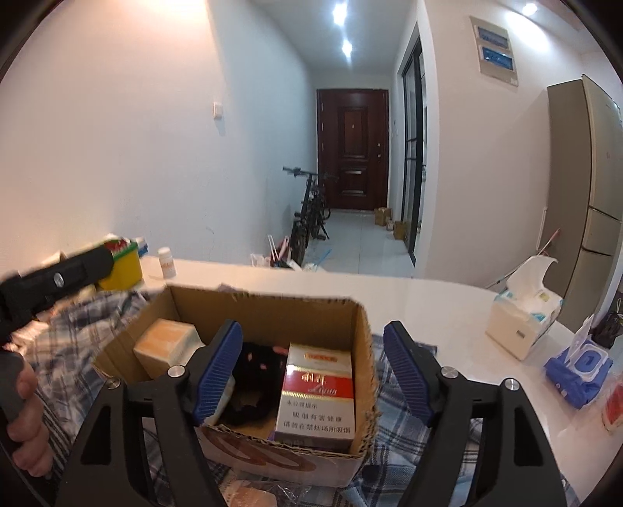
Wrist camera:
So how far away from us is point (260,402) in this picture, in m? Depth: 0.196 metres.
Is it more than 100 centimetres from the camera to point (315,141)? Yes.
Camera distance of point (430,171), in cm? Around 135.7 centimetres.
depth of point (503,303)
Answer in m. About 0.251 metres from the camera.
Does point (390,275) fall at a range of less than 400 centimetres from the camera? Yes.
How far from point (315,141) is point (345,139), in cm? About 50.2 centimetres, straight-line.
